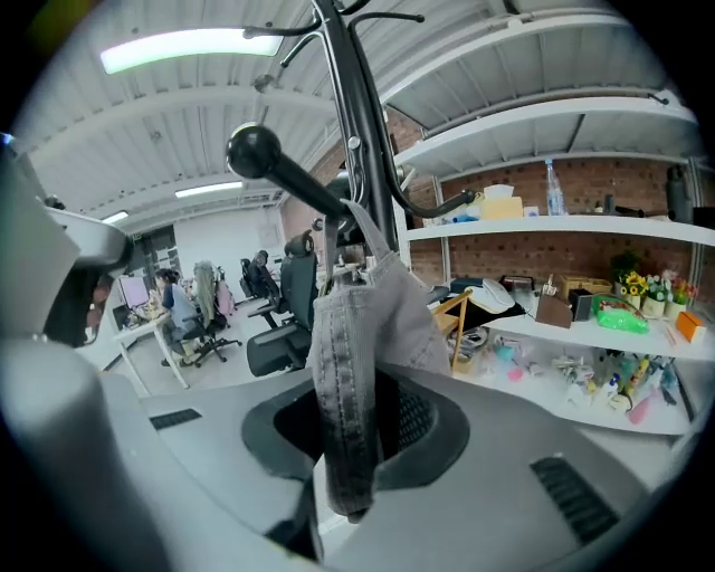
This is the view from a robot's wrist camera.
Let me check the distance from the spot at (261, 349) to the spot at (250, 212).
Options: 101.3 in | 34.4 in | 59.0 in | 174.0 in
174.0 in
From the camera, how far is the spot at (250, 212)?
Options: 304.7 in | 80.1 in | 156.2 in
156.2 in
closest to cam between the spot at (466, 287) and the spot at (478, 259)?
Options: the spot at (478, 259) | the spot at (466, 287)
the spot at (466, 287)
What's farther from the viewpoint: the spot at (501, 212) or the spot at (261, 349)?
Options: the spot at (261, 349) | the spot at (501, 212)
the spot at (261, 349)
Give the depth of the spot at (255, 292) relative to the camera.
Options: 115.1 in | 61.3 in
115.1 in
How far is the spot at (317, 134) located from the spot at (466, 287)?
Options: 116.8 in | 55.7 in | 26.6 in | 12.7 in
116.8 in
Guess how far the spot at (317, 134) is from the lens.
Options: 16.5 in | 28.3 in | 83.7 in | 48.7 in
83.7 in
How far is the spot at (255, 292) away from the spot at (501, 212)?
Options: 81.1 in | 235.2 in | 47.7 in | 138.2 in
138.2 in
